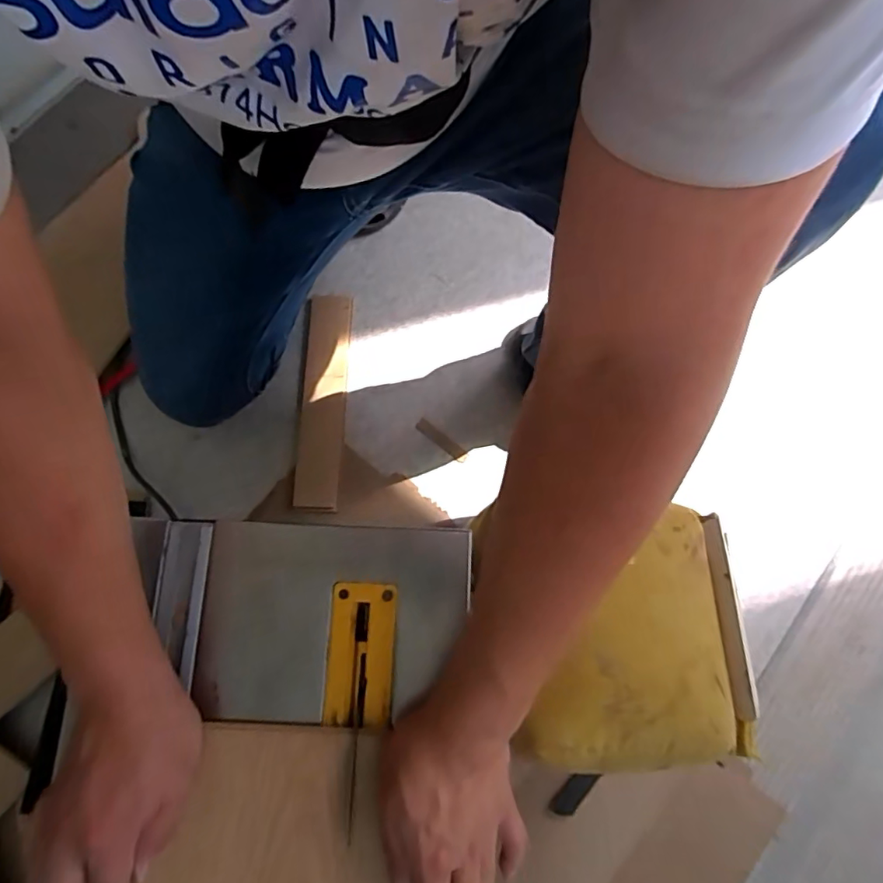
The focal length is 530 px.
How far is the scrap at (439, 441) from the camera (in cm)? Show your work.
Endpoints: (418, 421), (465, 460)
Actual size ≈ 8.3 cm
Apparent size = sqrt((465 - 418)^2 + (460 - 421)^2) = 61 px
Depth = focal length * actual size / apparent size = 530 * 8.3 / 61 = 72.1 cm
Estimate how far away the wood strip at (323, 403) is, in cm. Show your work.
Endpoints: (331, 295), (314, 512)
Actual size ≈ 30.2 cm
Apparent size = sqrt((331 - 314)^2 + (512 - 295)^2) = 218 px
Depth = focal length * actual size / apparent size = 530 * 30.2 / 218 = 73.4 cm
